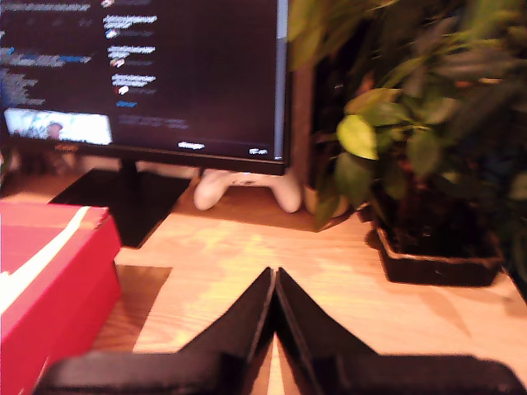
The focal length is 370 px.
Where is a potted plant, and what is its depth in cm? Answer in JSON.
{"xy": [432, 140], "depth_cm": 34.1}
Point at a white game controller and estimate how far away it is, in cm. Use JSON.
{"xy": [215, 183], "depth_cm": 56.6}
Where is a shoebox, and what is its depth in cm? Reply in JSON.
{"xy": [59, 284], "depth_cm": 29.6}
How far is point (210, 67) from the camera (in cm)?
39.2
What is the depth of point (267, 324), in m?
0.101
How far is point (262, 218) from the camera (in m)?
0.553
